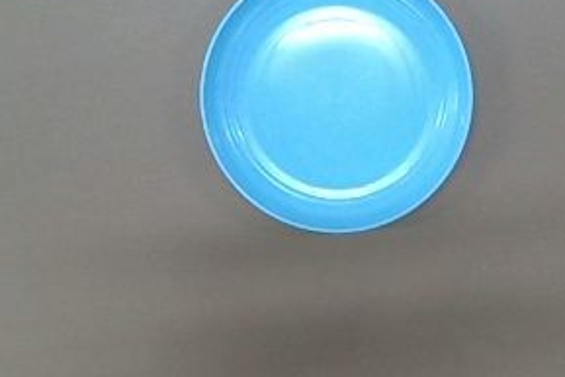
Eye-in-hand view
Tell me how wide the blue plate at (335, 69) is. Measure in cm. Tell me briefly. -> Probably around 19.7 cm.
